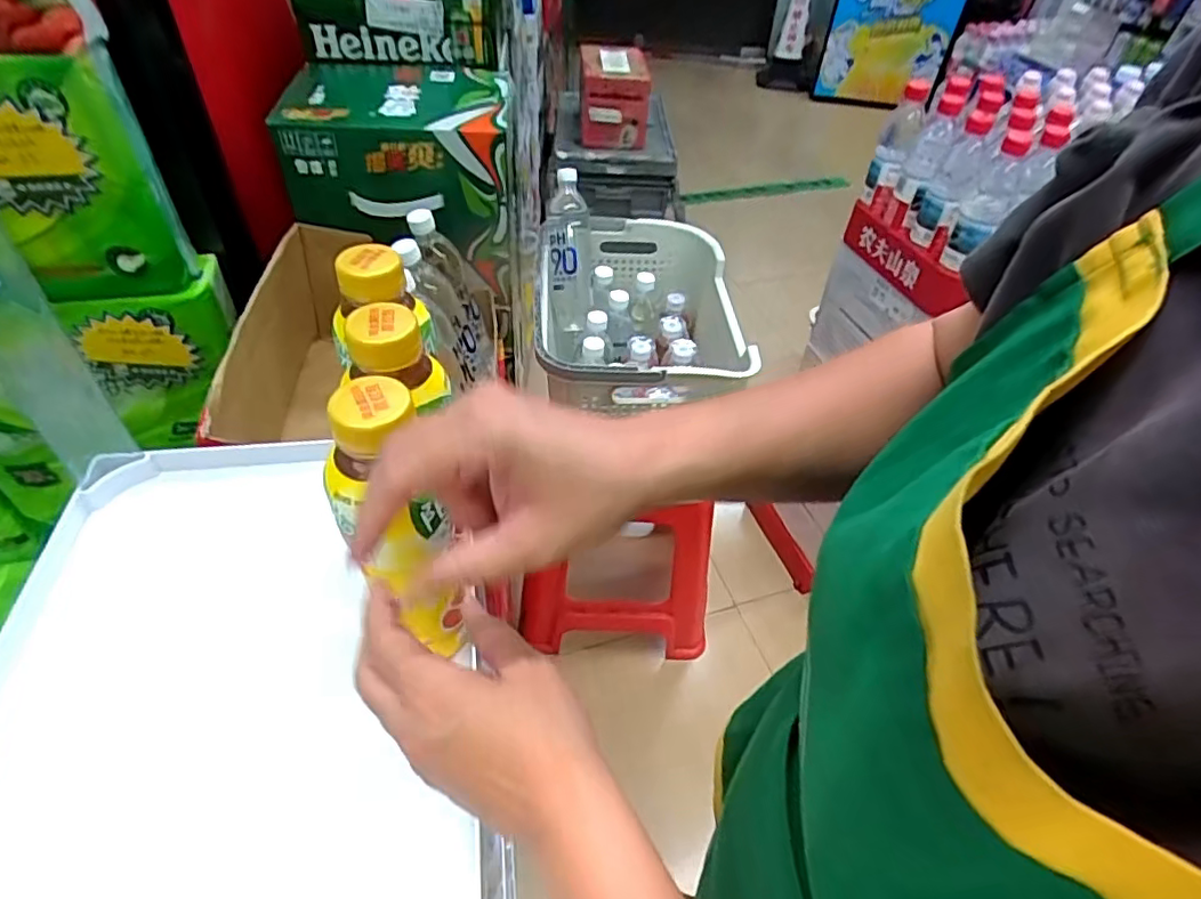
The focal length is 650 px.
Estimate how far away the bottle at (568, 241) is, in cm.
102.6
